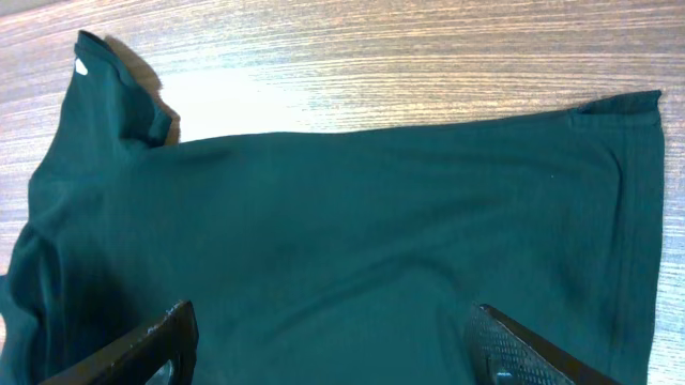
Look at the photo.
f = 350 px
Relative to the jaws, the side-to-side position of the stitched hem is 178 millimeters right.
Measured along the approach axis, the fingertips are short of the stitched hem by 111 millimeters.
